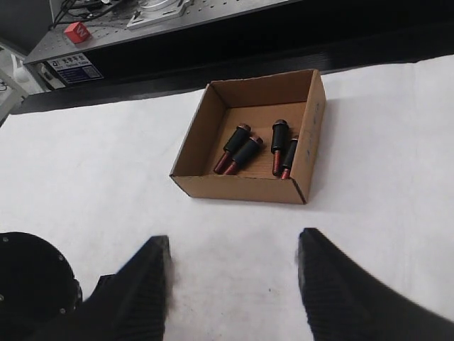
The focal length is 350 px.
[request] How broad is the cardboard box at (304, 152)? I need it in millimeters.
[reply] The cardboard box at (304, 152): about 154 millimeters.
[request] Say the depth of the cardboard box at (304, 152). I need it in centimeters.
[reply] 35.3 centimeters or so.
